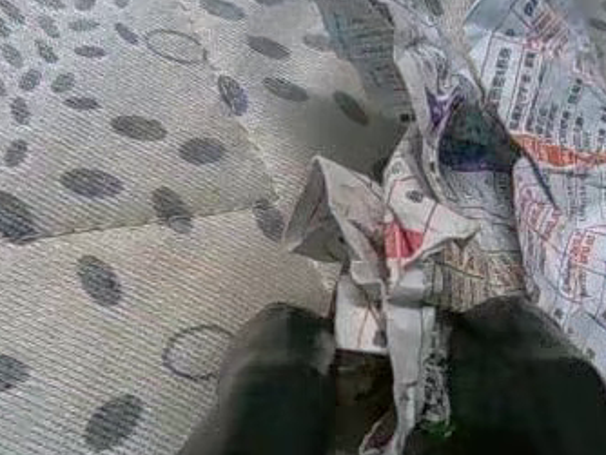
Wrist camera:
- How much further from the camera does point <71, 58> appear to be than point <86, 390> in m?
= 0.031
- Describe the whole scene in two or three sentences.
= A pale, textured surface patterned with grey ovals, some filled and some only outlined, covers the left side of the view. Crumpled sheets that look like newspaper, with dark print and patches of red and orange, fill much of the right side. Two dark, rounded gripper fingers reach in from the bottom, with a folded piece of the paper between them.
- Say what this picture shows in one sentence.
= Two dark gripper fingers are at crumpled, printed paper that looks like newspaper, lying on a pale surface with grey oval spots.
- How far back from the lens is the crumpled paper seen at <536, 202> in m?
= 0.126
